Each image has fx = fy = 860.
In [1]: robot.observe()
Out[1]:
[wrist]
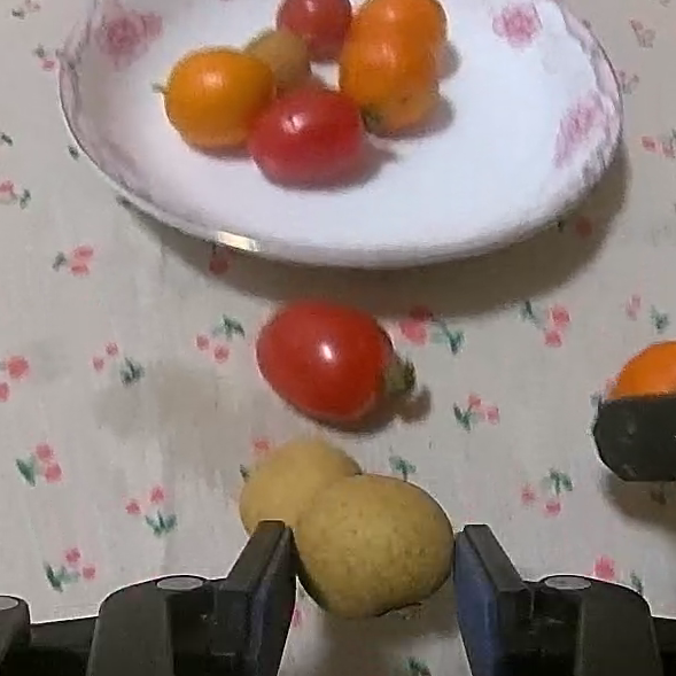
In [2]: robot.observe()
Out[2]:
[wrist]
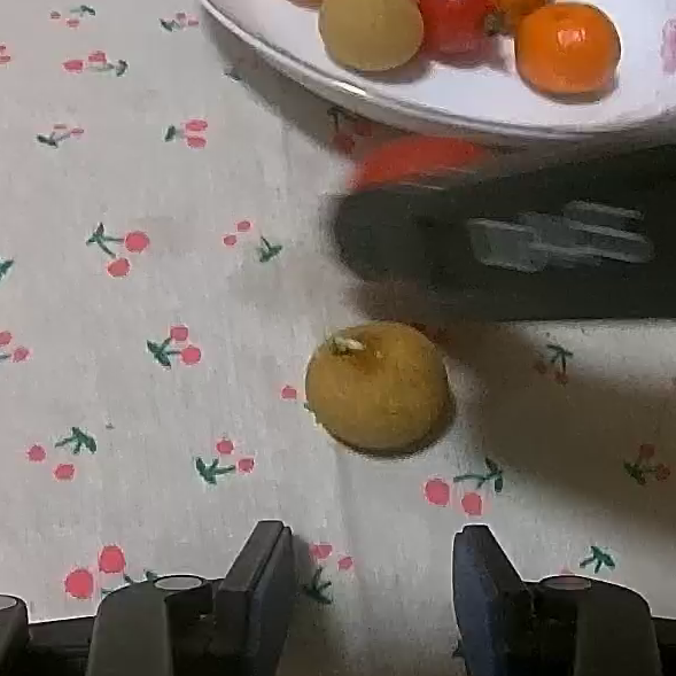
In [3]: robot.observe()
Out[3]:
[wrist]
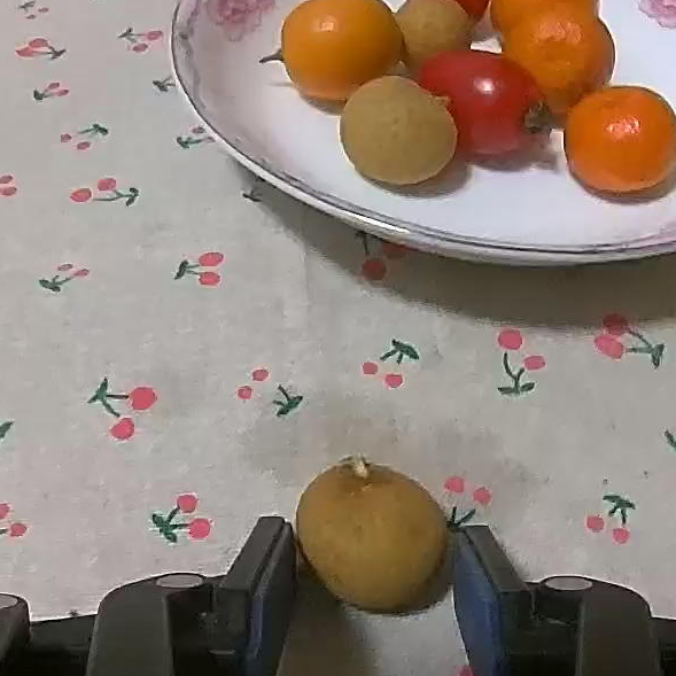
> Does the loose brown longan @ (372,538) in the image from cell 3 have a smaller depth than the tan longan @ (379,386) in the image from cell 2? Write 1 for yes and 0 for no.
1
